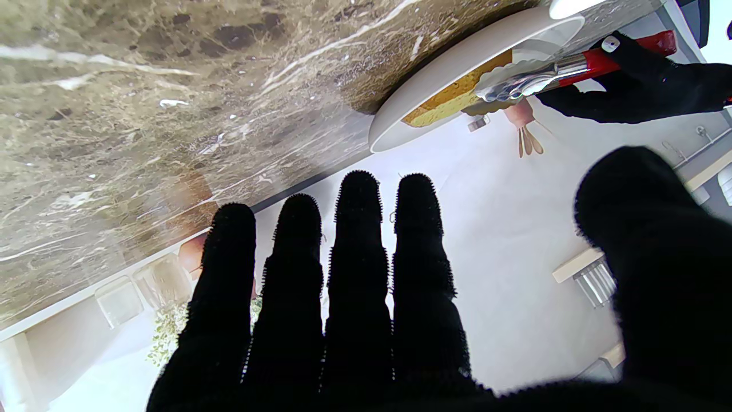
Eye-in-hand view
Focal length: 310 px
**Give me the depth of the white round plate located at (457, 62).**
Somewhere near 10.3 in.

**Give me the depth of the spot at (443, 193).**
Somewhere near 28.3 in.

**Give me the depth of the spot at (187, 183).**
Somewhere near 11.4 in.

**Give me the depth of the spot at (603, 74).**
Somewhere near 14.1 in.

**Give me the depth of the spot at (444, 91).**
Somewhere near 13.8 in.

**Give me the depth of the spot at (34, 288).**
Somewhere near 14.3 in.

